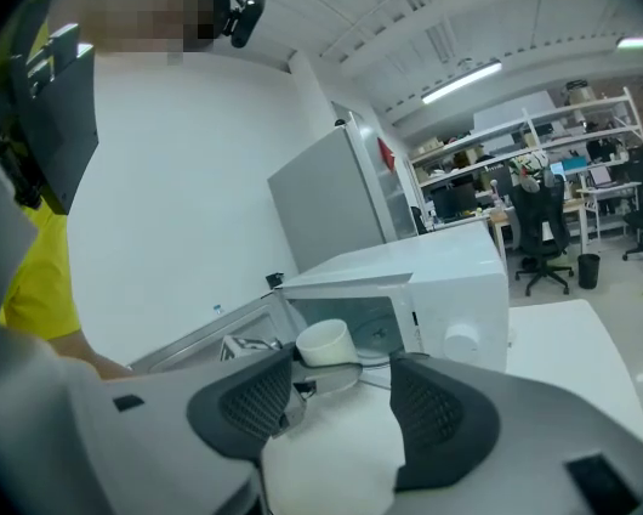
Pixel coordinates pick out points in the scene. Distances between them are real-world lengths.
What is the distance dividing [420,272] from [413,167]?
3.147m

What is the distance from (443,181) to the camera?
8.501 ft

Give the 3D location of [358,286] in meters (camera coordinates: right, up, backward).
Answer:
(0.056, -0.043, -0.272)

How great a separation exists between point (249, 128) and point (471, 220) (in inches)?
102.96

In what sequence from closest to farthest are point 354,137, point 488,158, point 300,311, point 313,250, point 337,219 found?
point 300,311, point 354,137, point 337,219, point 313,250, point 488,158

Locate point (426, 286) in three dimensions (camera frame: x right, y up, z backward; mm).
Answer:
(107, -29, -169)

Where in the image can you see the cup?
[324, 341]

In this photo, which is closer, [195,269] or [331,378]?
[331,378]

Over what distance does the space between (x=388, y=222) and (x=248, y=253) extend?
0.692 metres

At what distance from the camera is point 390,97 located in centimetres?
232.4

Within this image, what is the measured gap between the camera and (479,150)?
6.729ft

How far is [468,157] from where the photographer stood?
2183 millimetres

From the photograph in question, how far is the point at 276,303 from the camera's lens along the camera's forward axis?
1.363 ft

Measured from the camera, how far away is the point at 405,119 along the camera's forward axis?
2.814m

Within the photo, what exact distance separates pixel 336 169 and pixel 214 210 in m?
0.623

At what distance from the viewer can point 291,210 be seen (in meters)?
0.892

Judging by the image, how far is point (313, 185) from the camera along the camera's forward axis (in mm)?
773

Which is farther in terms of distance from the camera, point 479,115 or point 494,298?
point 479,115
